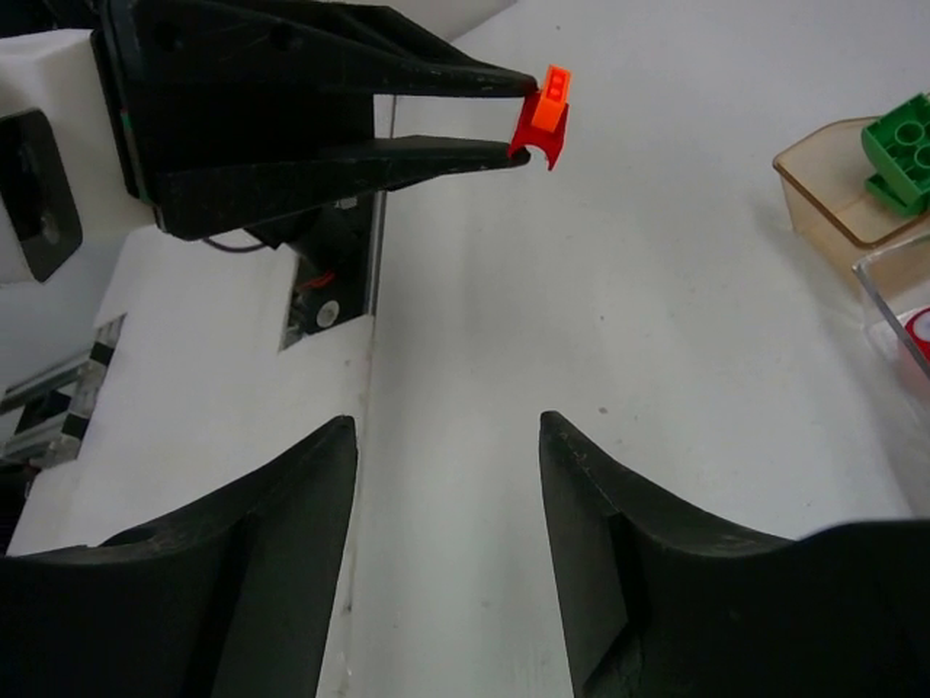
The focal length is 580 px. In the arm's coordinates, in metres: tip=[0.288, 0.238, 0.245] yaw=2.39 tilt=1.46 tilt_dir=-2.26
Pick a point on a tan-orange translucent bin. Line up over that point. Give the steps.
Tan-orange translucent bin: pixel (824, 170)
Spot straight below the gripper: (664, 577)
Offset right in the picture ≈ 0.142 m
Offset up in the picture ≈ 0.198 m
Picture right, in the arm's axes = (cos(yaw), sin(yaw)) = (cos(2.39), sin(2.39)) = (-0.731, 0.683)
Picture up, in the arm's axes = (-sin(yaw), cos(yaw)) = (-0.683, -0.731)
Move = offset right * picture right + offset up * picture up = 0.142 * (-0.731, 0.683) + 0.198 * (-0.683, -0.731) = (-0.239, -0.048) m
Target = tip + move = (0.288, 0.238) + (-0.239, -0.048) = (0.049, 0.190) m
Distance to move = sqrt((-0.239)^2 + (-0.048)^2) = 0.244 m
Already lined up (within 0.02 m)? 0.244 >= 0.02, so no
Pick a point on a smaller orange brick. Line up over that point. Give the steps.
Smaller orange brick: pixel (554, 95)
Spot straight below the gripper: (664, 577)
Offset right in the picture ≈ 0.043 m (measured in the arm's xy plane; from this camera angle, the point appears left of the landing spot)
Offset up in the picture ≈ 0.100 m
Picture right, in the arm's axes = (cos(yaw), sin(yaw)) = (cos(2.39), sin(2.39)) = (-0.731, 0.683)
Picture up, in the arm's axes = (-sin(yaw), cos(yaw)) = (-0.683, -0.731)
Move = offset right * picture right + offset up * picture up = 0.043 * (-0.731, 0.683) + 0.100 * (-0.683, -0.731) = (-0.100, -0.044) m
Target = tip + move = (0.288, 0.238) + (-0.100, -0.044) = (0.188, 0.194) m
Distance to move = sqrt((-0.100)^2 + (-0.044)^2) = 0.109 m
Already lined up (within 0.02 m)? 0.109 >= 0.02, so no
